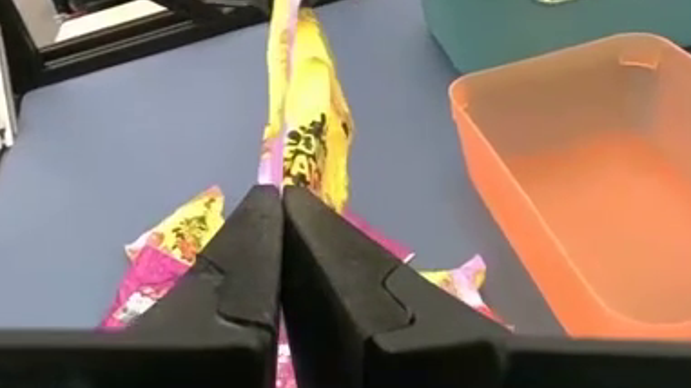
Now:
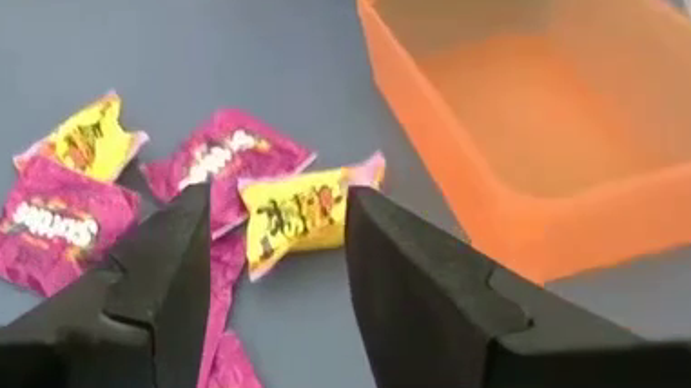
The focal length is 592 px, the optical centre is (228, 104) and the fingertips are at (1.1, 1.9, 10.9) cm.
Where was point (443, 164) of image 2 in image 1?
[546, 274]
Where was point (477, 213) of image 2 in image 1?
[587, 328]
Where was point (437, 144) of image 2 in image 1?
[539, 253]
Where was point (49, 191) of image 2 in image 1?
[160, 282]
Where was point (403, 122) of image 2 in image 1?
[502, 226]
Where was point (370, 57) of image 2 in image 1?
[466, 159]
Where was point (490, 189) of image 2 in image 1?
[597, 306]
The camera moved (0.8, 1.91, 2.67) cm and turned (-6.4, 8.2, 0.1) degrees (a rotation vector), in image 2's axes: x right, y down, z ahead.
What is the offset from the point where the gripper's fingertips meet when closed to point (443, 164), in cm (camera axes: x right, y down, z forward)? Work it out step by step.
In image 1: (546, 274)
Lens distortion: small
With the camera's turn undone = (546, 274) rotated by (6.4, -8.2, -0.1) degrees = (438, 196)
Disparity in y = 196 - 164 = 32 px
Pixels from centre = 196 - 104 = 92 px
Depth = (focal length * move down - pixels from centre * move ahead) / disparity = (592 * 1.91 - 92 * 2.67) / 32 = (1130.72 - 245.64) / 32 = 885.08 / 32 = 27.7 cm
Right of the camera = (x - centre x) * depth / focal length = (443 - 228) * 27.7 / 592 = 10.1 cm
Down from the camera = (y - centre y) * depth / focal length = (164 - 104) * 27.7 / 592 = 2.8 cm
Offset = (right, down, depth) - fingertips = (10.1, 2.8, 27.7) - (1.1, 1.9, 10.9) = (9.0, 0.9, 16.8) cm
Between the fingers? no
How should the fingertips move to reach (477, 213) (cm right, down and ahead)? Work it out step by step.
In image 1: (587, 328)
Lens distortion: small, but the shift is too small to rely on once the turn is undone
Estimated depth ~ 24.9 cm
Right of the camera = (x - centre x) * depth / focal length = (477 - 228) * 24.9 / 592 = 10.5 cm
Down from the camera = (y - centre y) * depth / focal length = (213 - 104) * 24.9 / 592 = 4.6 cm
Offset = (right, down, depth) - fingertips = (10.5, 4.6, 24.9) - (1.1, 1.9, 10.9) = (9.4, 2.7, 14.0) cm
Between the fingers? no
